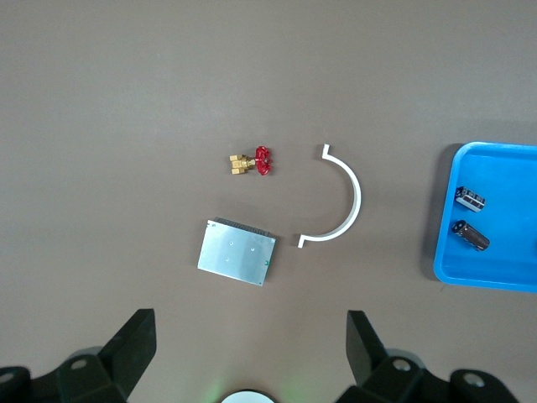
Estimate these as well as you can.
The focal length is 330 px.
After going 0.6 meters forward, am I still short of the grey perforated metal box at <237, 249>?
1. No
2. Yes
1. No
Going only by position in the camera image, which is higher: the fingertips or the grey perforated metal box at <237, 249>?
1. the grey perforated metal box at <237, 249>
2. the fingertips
1. the grey perforated metal box at <237, 249>
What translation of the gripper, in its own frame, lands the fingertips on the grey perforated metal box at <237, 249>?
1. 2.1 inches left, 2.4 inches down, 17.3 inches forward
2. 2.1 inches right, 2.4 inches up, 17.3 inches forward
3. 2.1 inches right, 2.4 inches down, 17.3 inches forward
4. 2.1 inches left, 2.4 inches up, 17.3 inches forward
1. 2.1 inches left, 2.4 inches down, 17.3 inches forward
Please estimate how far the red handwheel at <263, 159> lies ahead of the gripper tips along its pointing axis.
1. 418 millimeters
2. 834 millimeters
1. 418 millimeters
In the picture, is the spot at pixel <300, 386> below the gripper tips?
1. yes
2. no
1. yes
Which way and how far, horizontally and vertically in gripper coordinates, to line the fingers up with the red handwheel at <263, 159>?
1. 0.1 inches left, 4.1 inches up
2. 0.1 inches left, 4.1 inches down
1. 0.1 inches left, 4.1 inches up
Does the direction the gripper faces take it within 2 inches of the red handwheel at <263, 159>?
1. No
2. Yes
1. No
